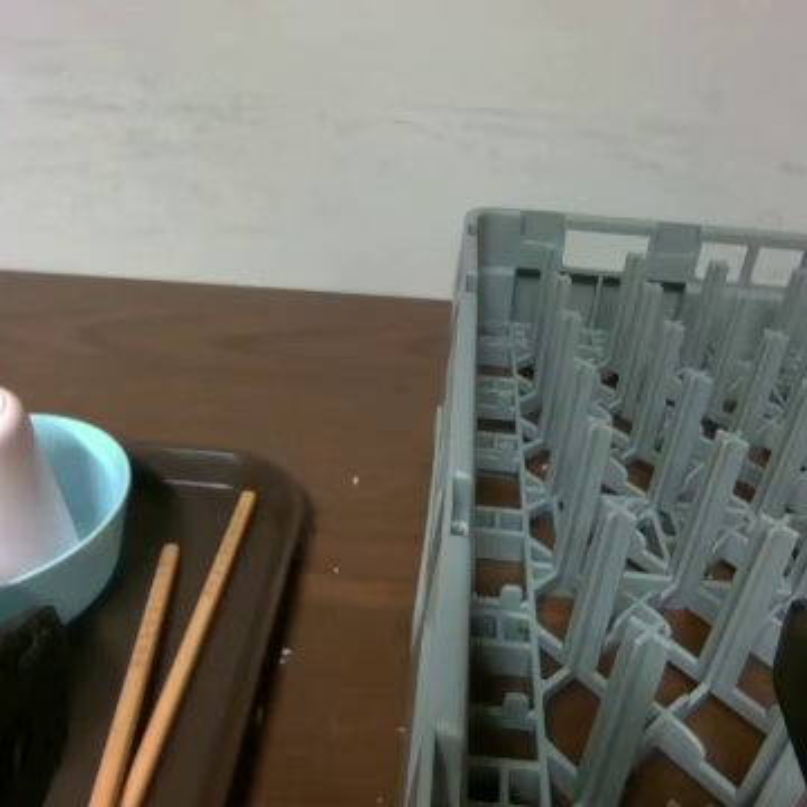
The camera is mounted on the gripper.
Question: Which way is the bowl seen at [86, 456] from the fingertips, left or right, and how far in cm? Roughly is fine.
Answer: 15 cm to the left.

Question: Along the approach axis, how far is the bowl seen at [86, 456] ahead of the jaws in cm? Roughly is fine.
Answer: Around 22 cm.

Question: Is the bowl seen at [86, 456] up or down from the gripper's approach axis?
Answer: Down.

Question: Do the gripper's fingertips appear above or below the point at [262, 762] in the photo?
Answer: Above.

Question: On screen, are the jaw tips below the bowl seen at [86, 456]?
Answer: Yes.

